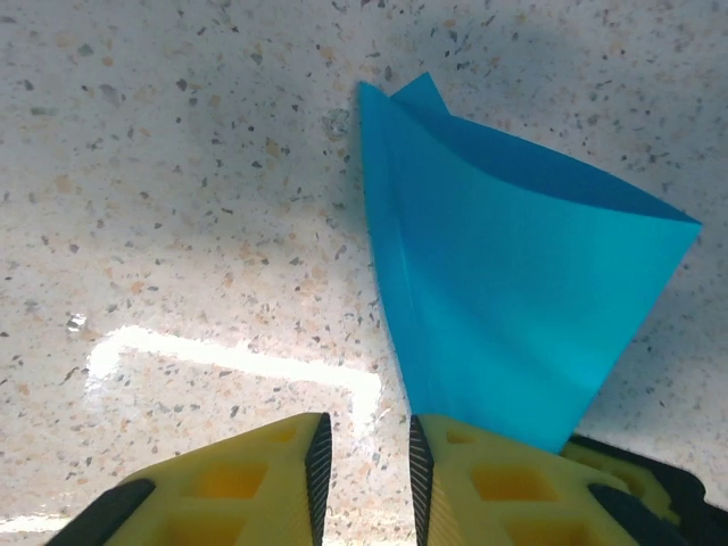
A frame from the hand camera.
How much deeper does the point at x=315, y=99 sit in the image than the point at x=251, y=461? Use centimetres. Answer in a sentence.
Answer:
My estimate is 5.1 cm.
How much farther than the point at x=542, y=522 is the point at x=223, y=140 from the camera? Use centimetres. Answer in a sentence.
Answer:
The point at x=223, y=140 is farther by 6.2 cm.
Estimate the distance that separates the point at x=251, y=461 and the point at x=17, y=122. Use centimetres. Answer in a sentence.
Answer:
That's roughly 10.0 cm.
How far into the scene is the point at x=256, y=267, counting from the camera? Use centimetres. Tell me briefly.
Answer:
13.0 cm, roughly.
